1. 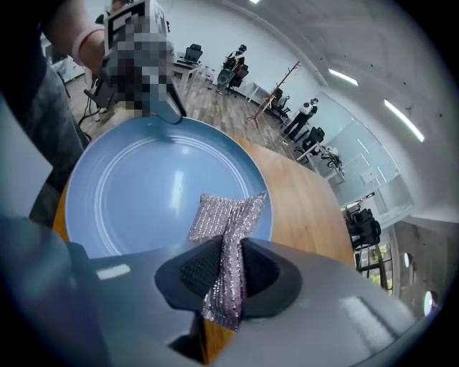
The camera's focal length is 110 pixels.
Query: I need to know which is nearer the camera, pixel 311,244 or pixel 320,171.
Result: From the camera's viewpoint, the closer of pixel 311,244 and pixel 320,171 is pixel 311,244.
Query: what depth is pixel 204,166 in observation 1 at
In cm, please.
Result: Pixel 204,166 in observation 1 appears at a camera distance of 16.5 centimeters.
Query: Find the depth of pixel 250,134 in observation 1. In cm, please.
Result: Pixel 250,134 in observation 1 sits 211.7 centimeters from the camera.
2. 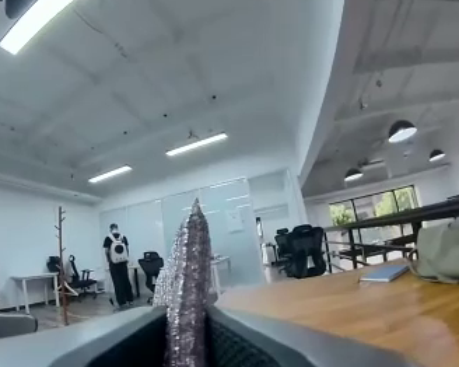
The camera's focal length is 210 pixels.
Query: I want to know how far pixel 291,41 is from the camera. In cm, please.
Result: Pixel 291,41 has a depth from the camera of 231.3 centimeters.
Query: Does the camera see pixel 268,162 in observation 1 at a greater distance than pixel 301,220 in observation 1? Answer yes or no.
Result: Yes.
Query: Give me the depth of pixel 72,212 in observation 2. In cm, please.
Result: The z-distance from the camera to pixel 72,212 in observation 2 is 457.2 centimeters.
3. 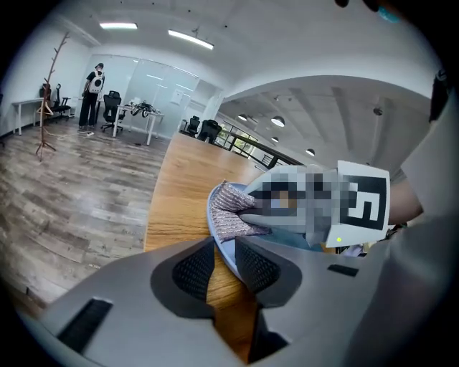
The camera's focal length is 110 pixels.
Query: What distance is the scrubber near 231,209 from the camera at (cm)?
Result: The camera depth at the scrubber near 231,209 is 15.8 centimeters.
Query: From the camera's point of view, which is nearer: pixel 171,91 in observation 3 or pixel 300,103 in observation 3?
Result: Comparing pixel 171,91 in observation 3 with pixel 300,103 in observation 3, the nearer to the camera is pixel 171,91 in observation 3.
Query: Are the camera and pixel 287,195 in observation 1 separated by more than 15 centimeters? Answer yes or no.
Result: Yes.
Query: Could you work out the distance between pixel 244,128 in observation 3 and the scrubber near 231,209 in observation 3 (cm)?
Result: Between pixel 244,128 in observation 3 and the scrubber near 231,209 in observation 3, the distance is 689.1 centimeters.
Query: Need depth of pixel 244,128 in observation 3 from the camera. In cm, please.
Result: Along the camera's viewing axis, pixel 244,128 in observation 3 is 606.4 centimeters out.
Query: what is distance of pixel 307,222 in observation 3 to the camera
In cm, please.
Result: The camera is separated from pixel 307,222 in observation 3 by 11.8 centimeters.
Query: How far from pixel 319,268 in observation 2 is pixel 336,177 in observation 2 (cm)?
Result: The 3D distance between pixel 336,177 in observation 2 and pixel 319,268 in observation 2 comes to 442.3 centimeters.
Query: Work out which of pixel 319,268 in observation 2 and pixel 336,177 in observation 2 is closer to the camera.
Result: Comparing how far pixel 319,268 in observation 2 and pixel 336,177 in observation 2 are from the camera, the nearer is pixel 319,268 in observation 2.
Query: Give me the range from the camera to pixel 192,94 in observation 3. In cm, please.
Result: Measured from the camera, pixel 192,94 in observation 3 is 291.4 centimeters away.
